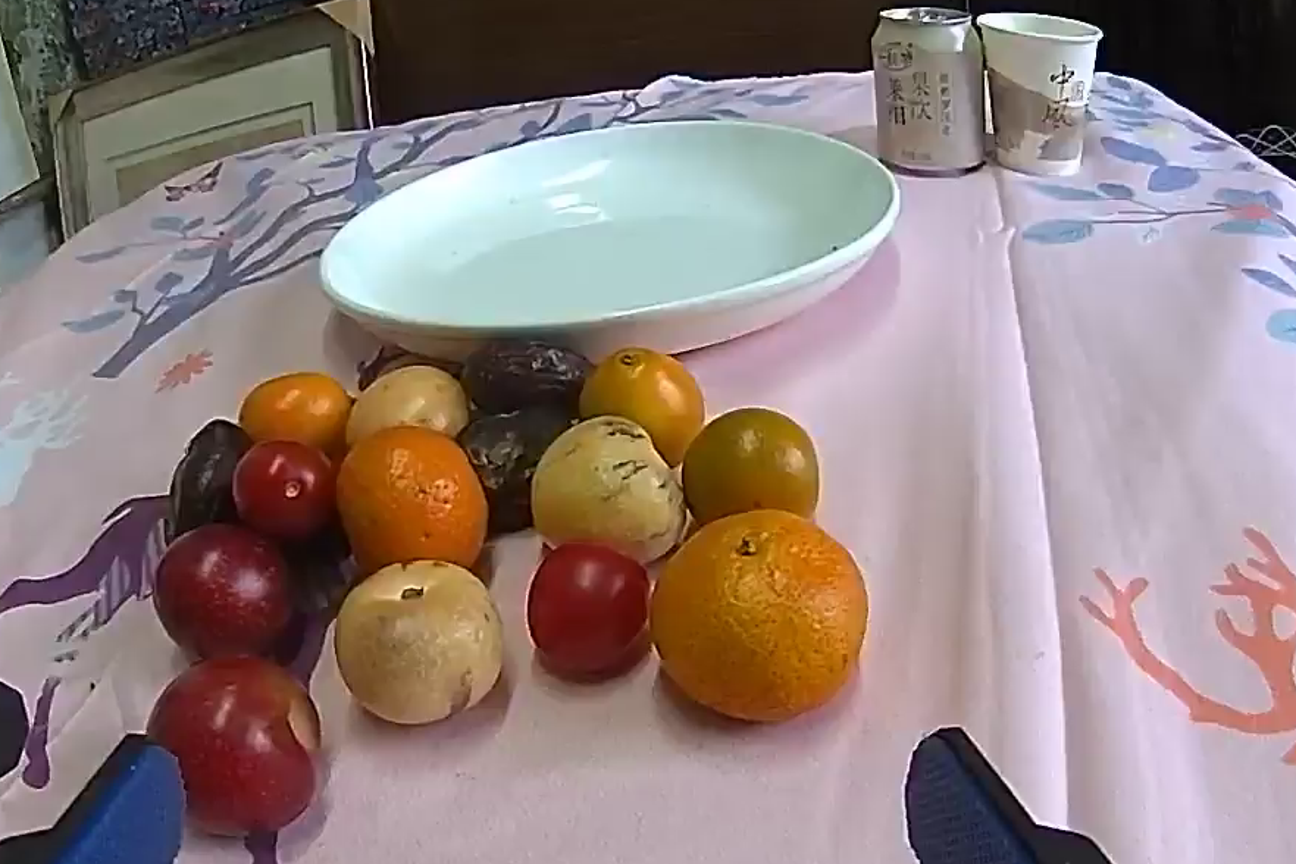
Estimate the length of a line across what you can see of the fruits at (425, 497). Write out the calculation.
Actual size ≈ 4.0 cm
Edges: (335, 501), (485, 495)
Size in pixels = √((485 - 335)² + (501 - 495)²) = 150 px
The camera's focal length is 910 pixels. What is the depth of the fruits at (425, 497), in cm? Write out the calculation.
Distance = focal length · actual size / size in pixels = 910 · 4.0 / 150 = 24.3 cm
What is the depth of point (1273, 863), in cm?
12.7
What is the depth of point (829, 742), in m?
0.186
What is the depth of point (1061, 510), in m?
0.226
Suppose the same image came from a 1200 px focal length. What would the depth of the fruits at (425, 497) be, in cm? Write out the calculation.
Distance = focal length · actual size / size in pixels = 1200 · 4.0 / 150 = 32.0 cm
